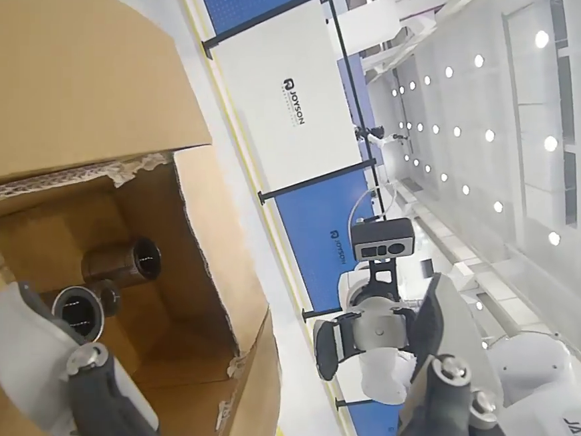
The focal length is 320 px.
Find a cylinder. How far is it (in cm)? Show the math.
Position in the image: (129, 263)
Edges: (116, 244), (126, 285)
Apparent size = sqrt((126 - 116)^2 + (285 - 244)^2) = 42 px
True size ≈ 4.8 cm
Distance = focal length * true size / apparent size = 320 * 4.8 / 42 = 36.6 cm
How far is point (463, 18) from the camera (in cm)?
555.5
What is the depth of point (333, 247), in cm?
331.2
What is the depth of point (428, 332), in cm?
10.6
